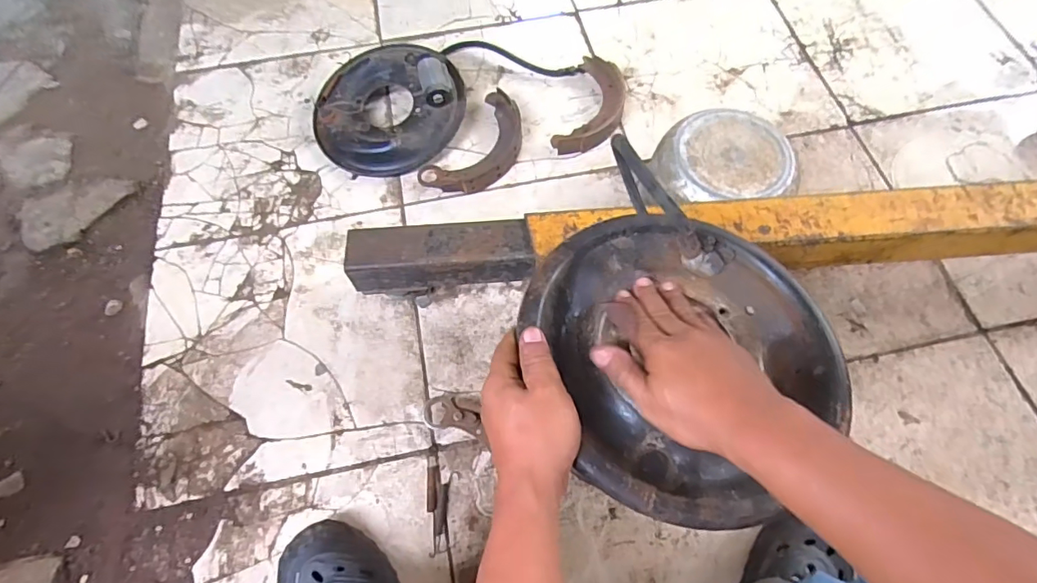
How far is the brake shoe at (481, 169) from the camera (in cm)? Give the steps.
Edges: (507, 94), (424, 186)
True span across the line of sight ~ 21.5 cm
Span in pixels = sqrt((507 - 424)**2 + (186 - 94)**2) = 124 px
Focal length ~ 520 px
Depth = focal length * true span / span in pixels = 520 * 21.5 / 124 = 90.2 cm
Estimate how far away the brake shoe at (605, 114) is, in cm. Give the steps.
Edges: (600, 57), (562, 155)
True span across the line of sight ~ 18.9 cm
Span in pixels = sqrt((600 - 562)**2 + (155 - 57)**2) = 105 px
Depth = focal length * true span / span in pixels = 520 * 18.9 / 105 = 93.6 cm
